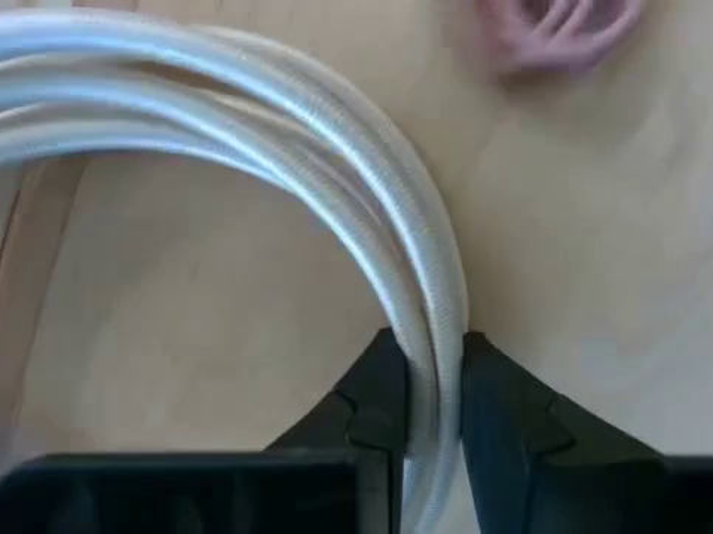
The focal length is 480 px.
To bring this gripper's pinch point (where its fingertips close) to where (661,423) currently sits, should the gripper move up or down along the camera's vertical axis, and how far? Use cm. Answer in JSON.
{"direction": "down", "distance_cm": 1.8}

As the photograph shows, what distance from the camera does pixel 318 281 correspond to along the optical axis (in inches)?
4.13

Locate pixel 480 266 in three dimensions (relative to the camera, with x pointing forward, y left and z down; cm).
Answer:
(10.5, -2.7, 0.0)

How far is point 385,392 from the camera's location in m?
0.072

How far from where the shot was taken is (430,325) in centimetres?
9.1

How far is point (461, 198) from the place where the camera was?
0.102 m

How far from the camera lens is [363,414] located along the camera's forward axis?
0.065 m

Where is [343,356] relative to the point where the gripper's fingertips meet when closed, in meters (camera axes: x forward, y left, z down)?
(0.001, 0.019, 0.000)

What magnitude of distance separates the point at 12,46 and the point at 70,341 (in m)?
0.061

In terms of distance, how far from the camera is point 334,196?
3.50 inches

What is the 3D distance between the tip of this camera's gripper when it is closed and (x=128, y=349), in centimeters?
6.8

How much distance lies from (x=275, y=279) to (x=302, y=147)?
30mm

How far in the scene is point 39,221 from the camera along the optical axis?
0.104 m

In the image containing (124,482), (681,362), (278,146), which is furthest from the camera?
(681,362)

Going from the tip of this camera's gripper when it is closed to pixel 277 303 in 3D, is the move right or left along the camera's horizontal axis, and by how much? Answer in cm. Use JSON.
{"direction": "left", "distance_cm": 3.3}

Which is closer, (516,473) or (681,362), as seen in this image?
(516,473)

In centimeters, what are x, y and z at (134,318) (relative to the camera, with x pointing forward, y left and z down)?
(10.9, 4.9, 1.1)

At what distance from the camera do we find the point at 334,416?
6.5 centimetres

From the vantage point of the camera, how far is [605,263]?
0.104 m

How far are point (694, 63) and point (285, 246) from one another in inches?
3.64

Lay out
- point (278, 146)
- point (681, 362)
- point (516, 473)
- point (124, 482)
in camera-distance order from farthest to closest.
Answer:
point (681, 362)
point (278, 146)
point (516, 473)
point (124, 482)

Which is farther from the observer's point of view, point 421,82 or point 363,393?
point 421,82

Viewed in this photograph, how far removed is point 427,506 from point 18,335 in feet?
0.317

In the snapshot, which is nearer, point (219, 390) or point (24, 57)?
point (24, 57)

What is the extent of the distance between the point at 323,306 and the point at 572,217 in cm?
5.8

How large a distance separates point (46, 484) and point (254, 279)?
7.1 cm

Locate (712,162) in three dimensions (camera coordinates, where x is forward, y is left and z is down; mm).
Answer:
(98, -76, -22)
